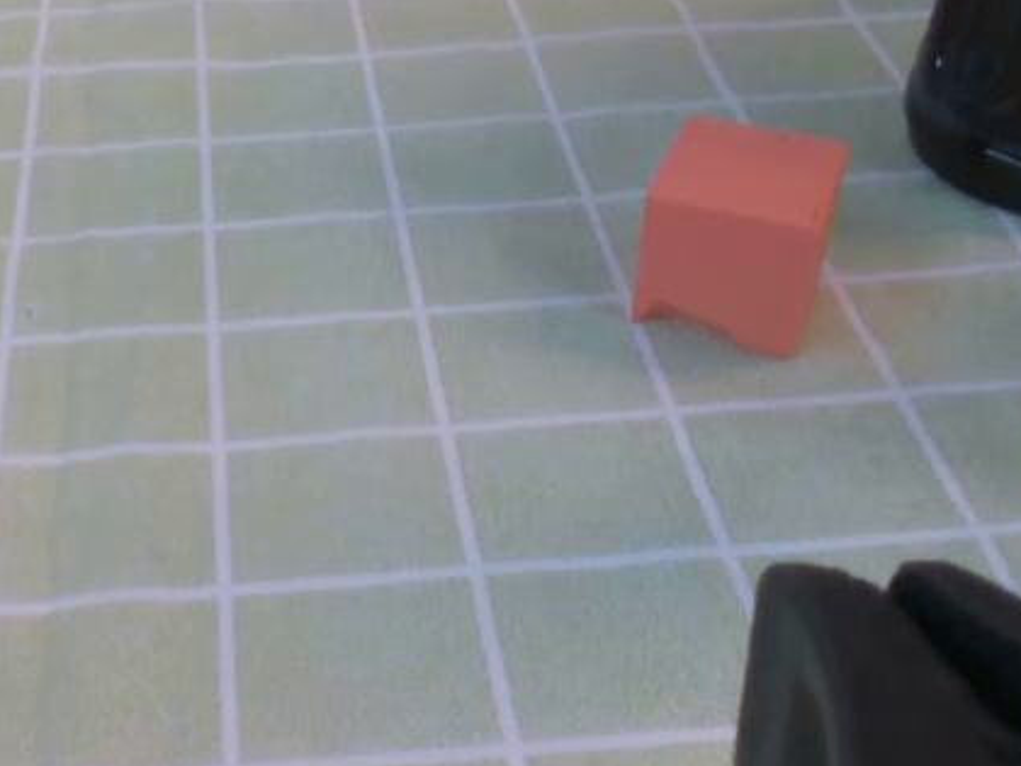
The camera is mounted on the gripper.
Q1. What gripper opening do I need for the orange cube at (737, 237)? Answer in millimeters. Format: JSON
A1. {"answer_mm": 37}

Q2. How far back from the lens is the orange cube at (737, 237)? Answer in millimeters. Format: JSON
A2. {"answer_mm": 305}

